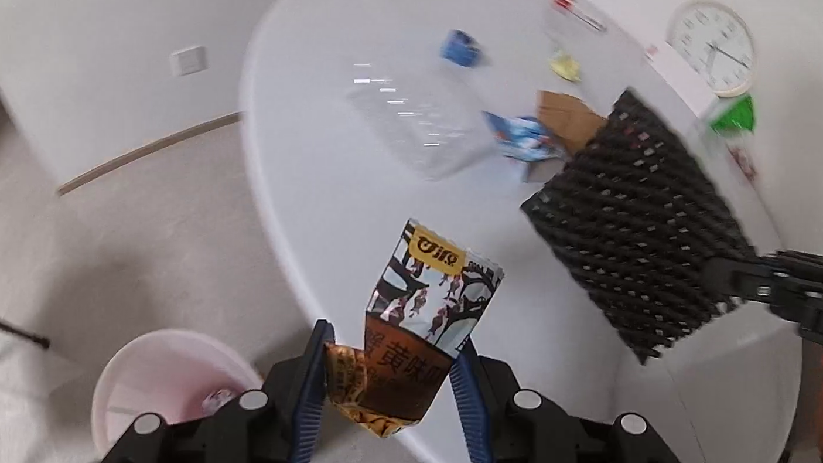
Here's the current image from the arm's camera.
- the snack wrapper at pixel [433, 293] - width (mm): 29
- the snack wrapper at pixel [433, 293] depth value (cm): 10
